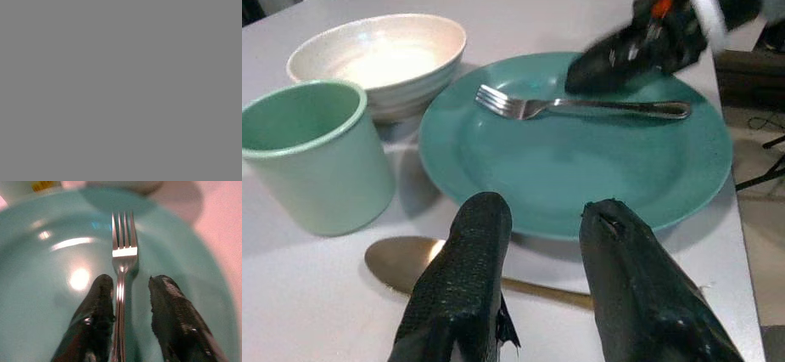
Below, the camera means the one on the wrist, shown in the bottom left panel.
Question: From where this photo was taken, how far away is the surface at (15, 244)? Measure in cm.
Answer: 14.0

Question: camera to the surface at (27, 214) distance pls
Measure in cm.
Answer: 14.5

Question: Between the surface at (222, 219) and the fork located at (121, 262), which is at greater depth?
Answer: surface at (222, 219)

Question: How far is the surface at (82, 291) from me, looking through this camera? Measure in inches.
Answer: 5.1

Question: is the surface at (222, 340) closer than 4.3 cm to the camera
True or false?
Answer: False

